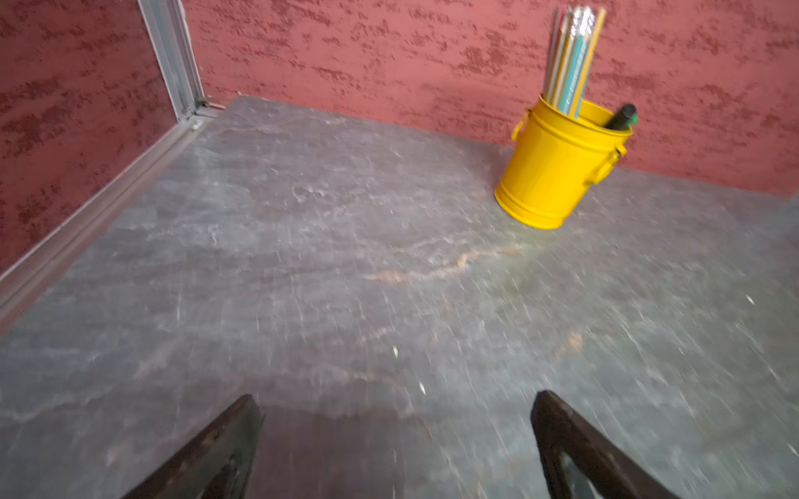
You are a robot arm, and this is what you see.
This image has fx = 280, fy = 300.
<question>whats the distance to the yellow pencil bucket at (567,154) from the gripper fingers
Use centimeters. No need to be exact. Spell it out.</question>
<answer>twenty-nine centimetres</answer>
